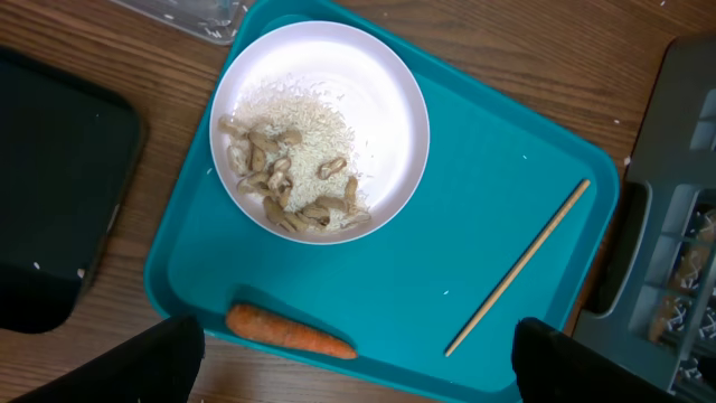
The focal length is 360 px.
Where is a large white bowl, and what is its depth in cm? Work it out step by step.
Position in the image: (324, 50)
Opposite edges: (319, 21), (319, 243)
Size in pixels = 243 - 21 = 222 px
Actual size ≈ 18.4 cm
Distance from the camera = focal length × actual size / size in pixels = 360 × 18.4 / 222 = 29.8 cm
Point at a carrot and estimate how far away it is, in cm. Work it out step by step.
Position in the image: (254, 324)
Opposite edges: (227, 314), (355, 357)
Size in pixels = √((355 - 227)² + (357 - 314)²) = 135 px
Actual size ≈ 12.6 cm
Distance from the camera = focal length × actual size / size in pixels = 360 × 12.6 / 135 = 33.6 cm
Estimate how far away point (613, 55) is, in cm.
38.4
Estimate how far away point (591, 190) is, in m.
0.392
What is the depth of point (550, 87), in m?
0.373
